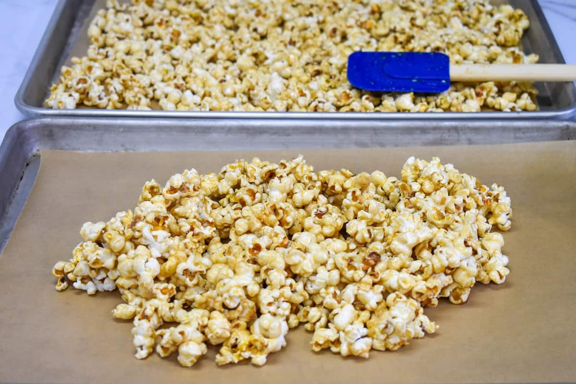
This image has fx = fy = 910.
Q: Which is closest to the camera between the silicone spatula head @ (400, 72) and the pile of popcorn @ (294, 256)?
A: The pile of popcorn, I think.
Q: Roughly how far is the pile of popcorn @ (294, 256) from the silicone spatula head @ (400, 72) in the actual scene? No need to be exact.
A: It's about 0.24 m.
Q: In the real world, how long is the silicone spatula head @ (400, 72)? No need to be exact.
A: I'd put the silicone spatula head @ (400, 72) at 0.09 m.
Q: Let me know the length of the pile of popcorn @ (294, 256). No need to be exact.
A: About 0.30 m.
